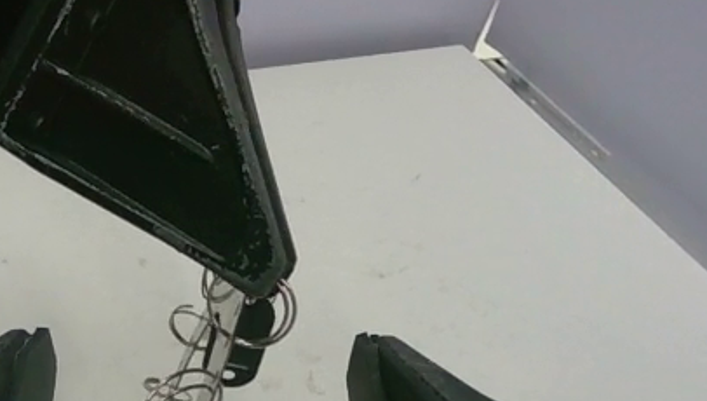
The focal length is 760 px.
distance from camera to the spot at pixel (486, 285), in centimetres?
~61.4 cm
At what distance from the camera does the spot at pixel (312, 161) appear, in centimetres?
~67.5 cm
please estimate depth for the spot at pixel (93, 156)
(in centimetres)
~18.3 cm
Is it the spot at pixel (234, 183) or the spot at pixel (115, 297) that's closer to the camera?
The spot at pixel (234, 183)
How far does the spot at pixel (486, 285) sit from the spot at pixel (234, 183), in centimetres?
~45.3 cm
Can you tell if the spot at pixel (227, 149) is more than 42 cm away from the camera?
No
